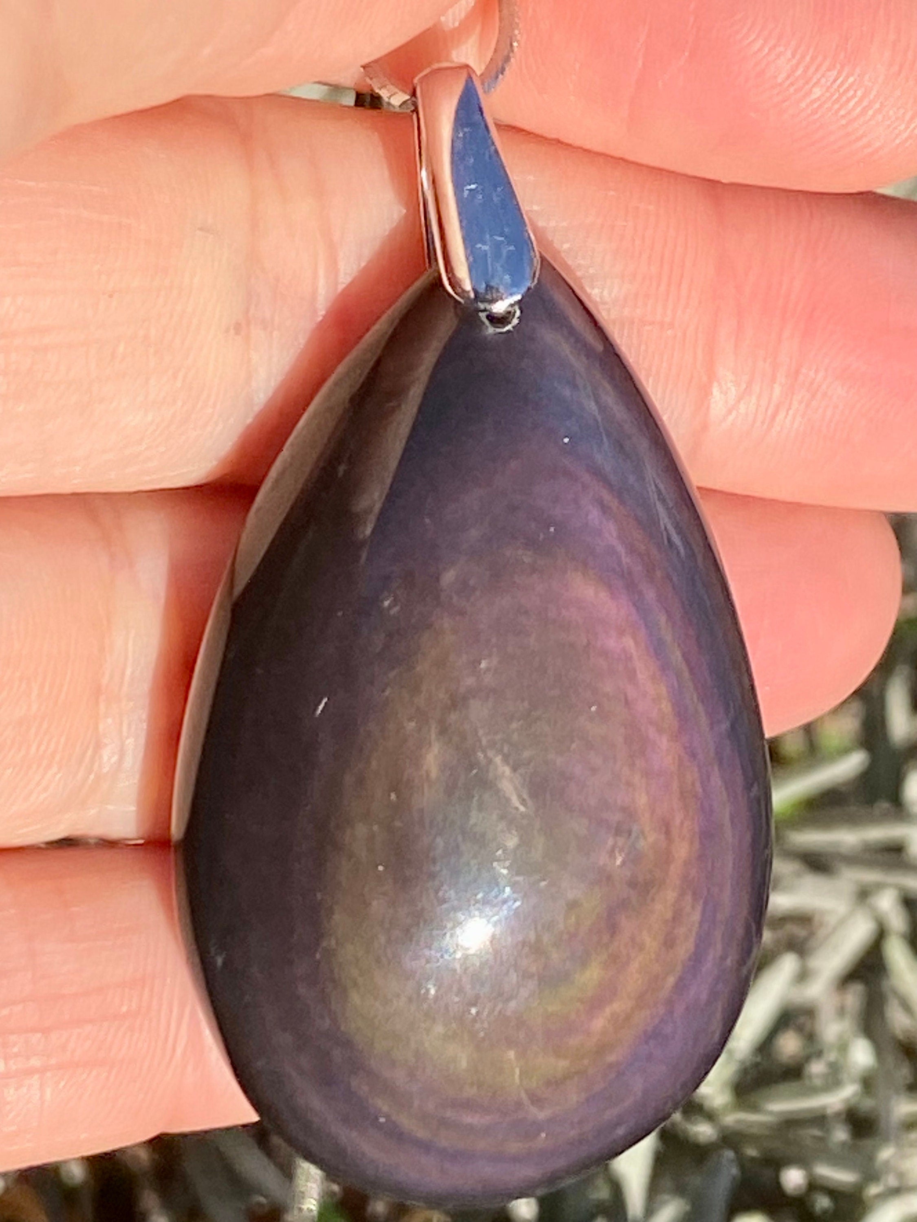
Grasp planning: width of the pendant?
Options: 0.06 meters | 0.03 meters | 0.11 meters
0.03 meters

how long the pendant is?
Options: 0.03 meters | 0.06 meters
0.06 meters

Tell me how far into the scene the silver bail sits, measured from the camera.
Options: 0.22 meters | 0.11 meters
0.11 meters

